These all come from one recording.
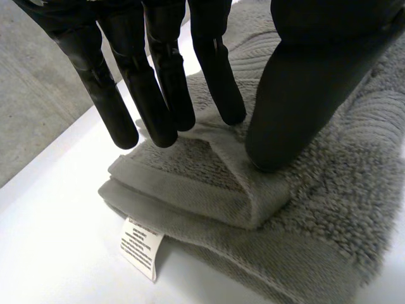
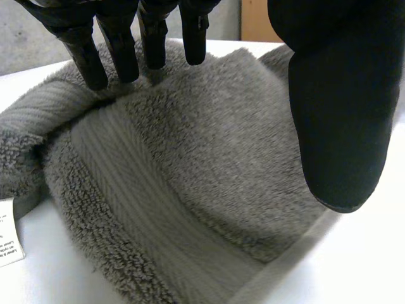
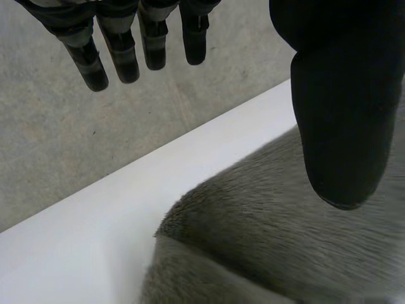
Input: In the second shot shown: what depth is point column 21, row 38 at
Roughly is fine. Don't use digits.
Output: Twenty-three inches
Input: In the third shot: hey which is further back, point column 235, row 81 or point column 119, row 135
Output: Point column 235, row 81
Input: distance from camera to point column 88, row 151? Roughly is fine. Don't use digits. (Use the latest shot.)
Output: Twenty-one inches
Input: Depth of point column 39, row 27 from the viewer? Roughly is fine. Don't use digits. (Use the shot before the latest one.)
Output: Twenty-four inches
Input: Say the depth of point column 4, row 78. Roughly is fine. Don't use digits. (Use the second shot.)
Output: Twenty-one inches
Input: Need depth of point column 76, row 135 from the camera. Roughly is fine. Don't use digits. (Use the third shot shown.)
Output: Twenty-one inches
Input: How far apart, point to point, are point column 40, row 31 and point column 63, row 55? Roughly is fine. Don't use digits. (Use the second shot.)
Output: Three inches
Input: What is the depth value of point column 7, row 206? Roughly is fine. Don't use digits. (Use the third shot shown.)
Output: Nineteen inches
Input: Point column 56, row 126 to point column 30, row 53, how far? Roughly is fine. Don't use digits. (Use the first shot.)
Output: Six inches
